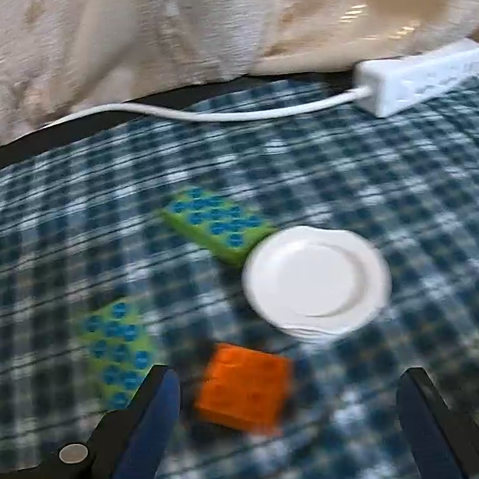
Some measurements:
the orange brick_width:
3.6cm
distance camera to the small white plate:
19.2cm
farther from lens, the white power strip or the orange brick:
the white power strip
